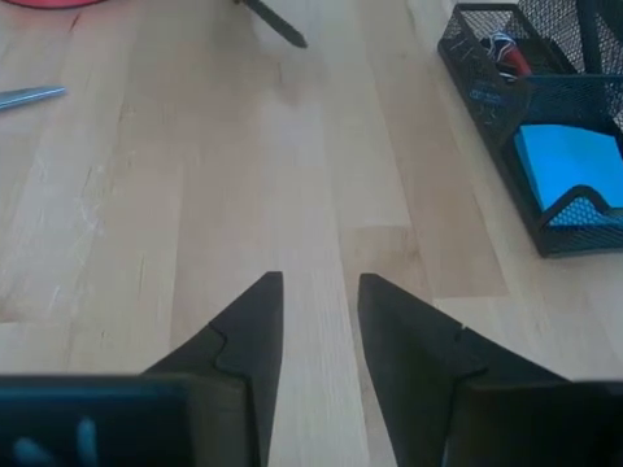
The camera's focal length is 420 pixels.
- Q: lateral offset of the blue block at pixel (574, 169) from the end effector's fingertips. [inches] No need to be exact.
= right 7
